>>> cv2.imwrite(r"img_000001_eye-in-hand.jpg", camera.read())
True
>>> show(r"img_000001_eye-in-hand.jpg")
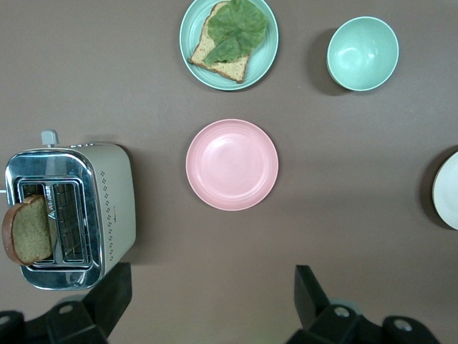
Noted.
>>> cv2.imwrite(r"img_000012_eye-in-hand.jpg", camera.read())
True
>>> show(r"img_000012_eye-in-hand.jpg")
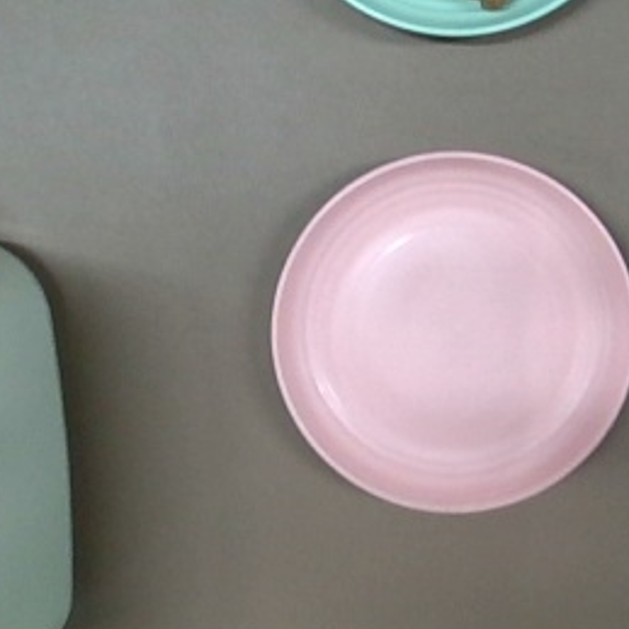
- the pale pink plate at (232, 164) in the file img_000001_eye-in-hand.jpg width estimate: 202 millimetres
